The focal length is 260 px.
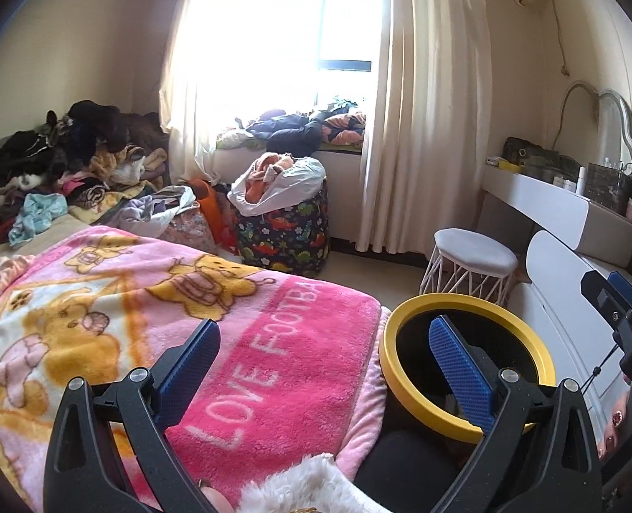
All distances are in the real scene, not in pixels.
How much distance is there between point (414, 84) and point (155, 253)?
1343 mm

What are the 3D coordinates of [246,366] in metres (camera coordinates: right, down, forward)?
(-0.084, 0.132, 0.282)

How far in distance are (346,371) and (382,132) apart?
1.220m

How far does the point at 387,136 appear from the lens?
46.74 inches

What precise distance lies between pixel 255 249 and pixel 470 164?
1256 millimetres

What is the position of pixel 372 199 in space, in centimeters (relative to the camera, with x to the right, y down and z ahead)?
(30.4, -30.7, 133.8)

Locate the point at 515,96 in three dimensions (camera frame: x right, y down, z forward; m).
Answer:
(1.146, -0.924, 0.923)

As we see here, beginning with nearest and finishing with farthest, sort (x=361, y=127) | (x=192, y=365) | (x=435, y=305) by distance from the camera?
1. (x=192, y=365)
2. (x=435, y=305)
3. (x=361, y=127)

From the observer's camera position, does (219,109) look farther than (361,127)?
Yes

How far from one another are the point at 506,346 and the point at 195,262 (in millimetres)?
592

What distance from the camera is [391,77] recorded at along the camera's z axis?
40.98 inches

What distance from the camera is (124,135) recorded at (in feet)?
3.839

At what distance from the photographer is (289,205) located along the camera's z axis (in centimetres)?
117.9

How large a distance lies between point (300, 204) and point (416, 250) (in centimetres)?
75.9

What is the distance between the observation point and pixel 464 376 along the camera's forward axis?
0.077 metres

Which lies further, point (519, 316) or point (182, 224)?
point (182, 224)

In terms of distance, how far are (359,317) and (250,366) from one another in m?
0.181

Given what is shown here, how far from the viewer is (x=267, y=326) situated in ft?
1.149

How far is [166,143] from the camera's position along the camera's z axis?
5.051ft

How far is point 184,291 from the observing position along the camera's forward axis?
378 millimetres

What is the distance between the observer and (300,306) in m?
0.399

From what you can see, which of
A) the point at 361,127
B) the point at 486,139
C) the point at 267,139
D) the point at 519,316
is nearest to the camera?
the point at 519,316

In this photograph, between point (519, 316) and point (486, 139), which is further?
point (486, 139)
